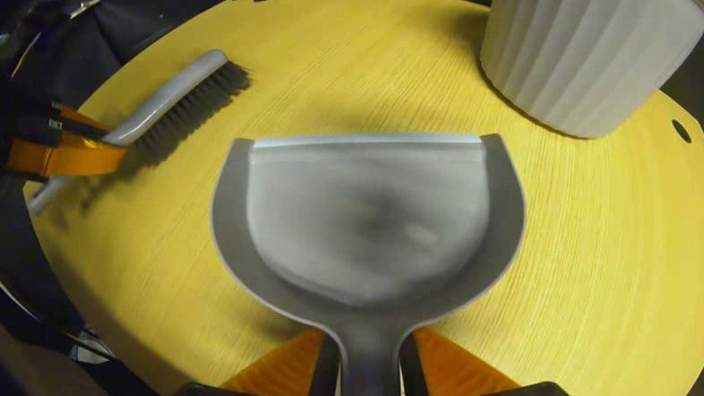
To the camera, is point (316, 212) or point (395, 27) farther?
point (395, 27)

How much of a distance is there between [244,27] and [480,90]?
0.345 m

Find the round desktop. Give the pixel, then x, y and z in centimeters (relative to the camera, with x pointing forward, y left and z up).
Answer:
(598, 305), at (14.3, -18.8, -9.3)

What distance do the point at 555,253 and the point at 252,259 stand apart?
0.681ft

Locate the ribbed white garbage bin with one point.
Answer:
(580, 27)

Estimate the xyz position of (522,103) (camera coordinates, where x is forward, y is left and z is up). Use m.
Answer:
(0.215, -0.154, 0.099)

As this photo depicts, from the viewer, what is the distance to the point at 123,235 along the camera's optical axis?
20.6 centimetres

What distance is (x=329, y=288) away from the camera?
0.519 feet

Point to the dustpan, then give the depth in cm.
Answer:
(365,219), 17.3 cm

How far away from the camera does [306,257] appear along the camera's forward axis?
166 mm

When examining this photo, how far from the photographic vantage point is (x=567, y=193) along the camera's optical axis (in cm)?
18.7

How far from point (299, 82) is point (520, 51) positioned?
0.204m

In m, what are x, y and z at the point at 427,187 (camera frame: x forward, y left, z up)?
(0.176, -0.048, 0.008)

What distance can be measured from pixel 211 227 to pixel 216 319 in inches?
3.31

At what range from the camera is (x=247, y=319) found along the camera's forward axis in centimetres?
16.7

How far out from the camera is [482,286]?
0.421ft

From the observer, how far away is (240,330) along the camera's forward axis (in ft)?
0.538

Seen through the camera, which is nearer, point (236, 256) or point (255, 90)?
point (236, 256)

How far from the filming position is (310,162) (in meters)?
0.187

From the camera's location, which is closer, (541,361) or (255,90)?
(541,361)
